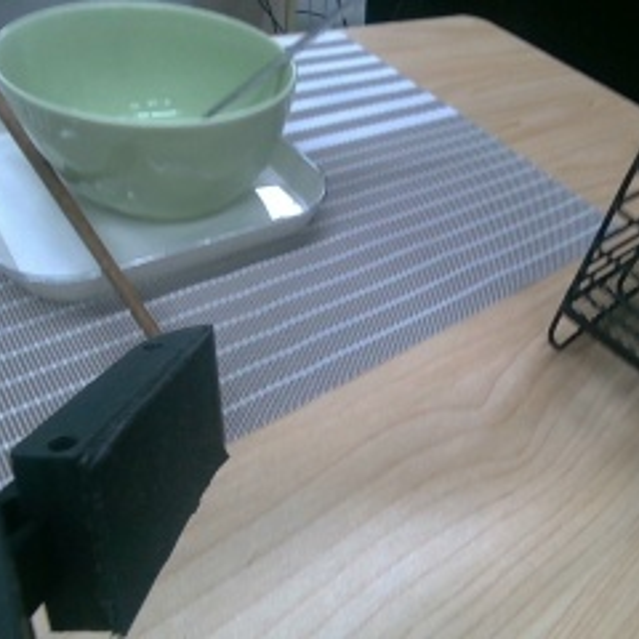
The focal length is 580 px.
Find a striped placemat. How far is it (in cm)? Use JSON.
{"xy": [448, 224], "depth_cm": 32.3}
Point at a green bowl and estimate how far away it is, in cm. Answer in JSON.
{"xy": [110, 70], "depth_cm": 29.0}
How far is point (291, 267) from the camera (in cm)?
27.5
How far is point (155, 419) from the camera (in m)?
0.07
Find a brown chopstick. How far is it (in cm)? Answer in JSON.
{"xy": [126, 291], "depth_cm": 21.2}
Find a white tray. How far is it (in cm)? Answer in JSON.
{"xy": [166, 251], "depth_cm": 24.2}
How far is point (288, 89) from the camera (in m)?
0.25
